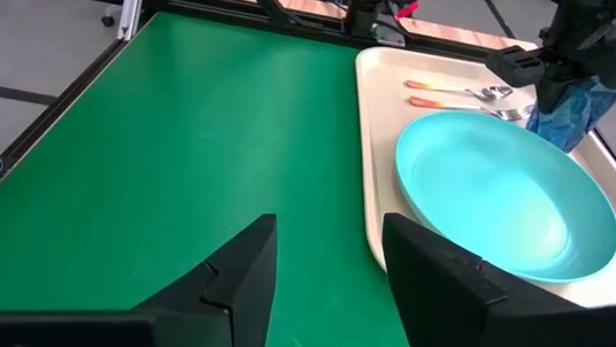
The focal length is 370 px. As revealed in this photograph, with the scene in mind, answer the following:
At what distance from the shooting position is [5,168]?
14.56 inches

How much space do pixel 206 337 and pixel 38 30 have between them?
9.205ft

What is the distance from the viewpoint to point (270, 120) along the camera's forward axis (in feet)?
1.613

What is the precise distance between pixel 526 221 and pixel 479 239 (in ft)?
0.243

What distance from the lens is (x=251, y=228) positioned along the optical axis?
0.094 m

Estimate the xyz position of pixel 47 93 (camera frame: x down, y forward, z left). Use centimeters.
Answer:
(-39.3, 181.1, 128.3)

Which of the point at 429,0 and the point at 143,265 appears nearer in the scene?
the point at 143,265

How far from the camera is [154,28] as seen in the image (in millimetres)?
610

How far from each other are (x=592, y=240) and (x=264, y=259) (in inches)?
17.61

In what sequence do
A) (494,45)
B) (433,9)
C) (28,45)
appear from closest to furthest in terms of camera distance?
(494,45), (28,45), (433,9)

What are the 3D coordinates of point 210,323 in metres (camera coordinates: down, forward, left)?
(0.021, 0.052, 0.013)

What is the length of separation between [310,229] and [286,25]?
42.0 cm

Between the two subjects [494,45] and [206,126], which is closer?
[206,126]

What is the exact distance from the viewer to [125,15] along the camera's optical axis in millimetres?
572

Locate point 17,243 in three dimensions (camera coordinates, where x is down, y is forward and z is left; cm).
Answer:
(6.1, 32.3, 25.4)

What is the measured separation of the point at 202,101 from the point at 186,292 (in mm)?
464

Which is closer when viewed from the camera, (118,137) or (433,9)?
(118,137)

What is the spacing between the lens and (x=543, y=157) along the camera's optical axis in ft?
1.600

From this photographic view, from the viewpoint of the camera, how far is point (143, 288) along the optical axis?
31.2 centimetres

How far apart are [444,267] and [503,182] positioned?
0.450 m

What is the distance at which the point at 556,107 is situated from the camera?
46.1 centimetres

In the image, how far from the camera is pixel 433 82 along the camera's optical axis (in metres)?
0.620

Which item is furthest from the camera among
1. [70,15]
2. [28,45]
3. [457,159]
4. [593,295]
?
[70,15]
